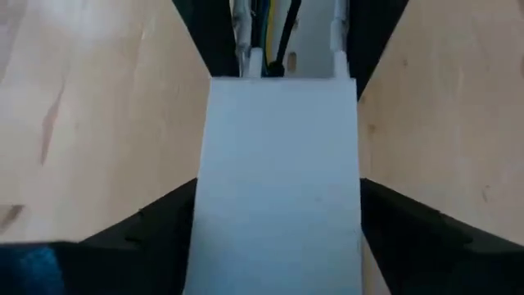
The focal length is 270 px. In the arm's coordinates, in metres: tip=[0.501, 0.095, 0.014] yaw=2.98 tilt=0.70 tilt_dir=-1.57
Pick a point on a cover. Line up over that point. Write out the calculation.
Cover: pixel (278, 180)
Going straight down, the gripper lands at: (286, 194)
Offset right in the image ~ -0.001 m
Offset up in the image ~ 0.000 m
Image right, in the arm's axes = (cos(yaw), sin(yaw)) = (cos(2.98), sin(2.98)) = (-0.987, 0.161)
Image up, in the arm's axes = (-sin(yaw), cos(yaw)) = (-0.161, -0.987)
Move = offset right * image right + offset up * image up = -0.001 * (-0.987, 0.161) + 0.000 * (-0.161, -0.987) = (0.001, 0.000) m
New position = tip + move = (0.501, 0.095) + (0.001, 0.000) = (0.502, 0.095) m
Distance to move = sqrt(0.001**2 + 0.000**2) = 0.001 m
Lined up before the move (within 0.02 m)? 0.001 < 0.02, so yes
